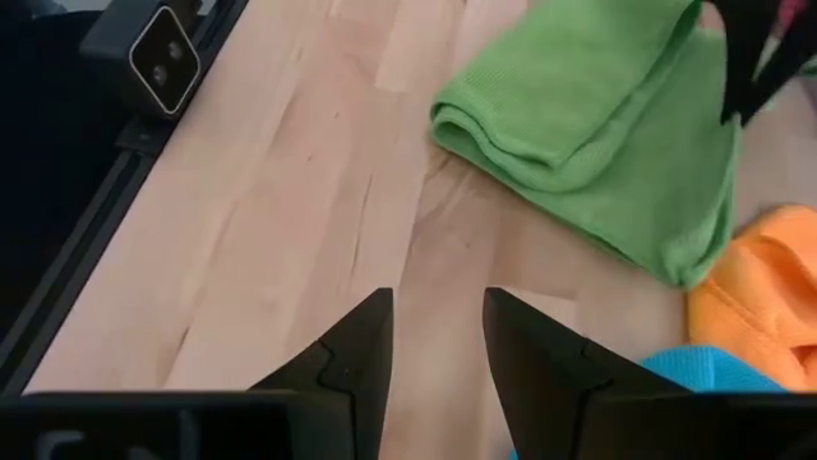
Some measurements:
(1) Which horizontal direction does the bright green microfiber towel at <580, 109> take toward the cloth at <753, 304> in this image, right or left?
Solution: Right
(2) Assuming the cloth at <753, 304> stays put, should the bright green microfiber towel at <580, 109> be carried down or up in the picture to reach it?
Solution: Down
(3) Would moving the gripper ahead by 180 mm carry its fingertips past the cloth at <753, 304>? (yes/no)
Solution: Yes
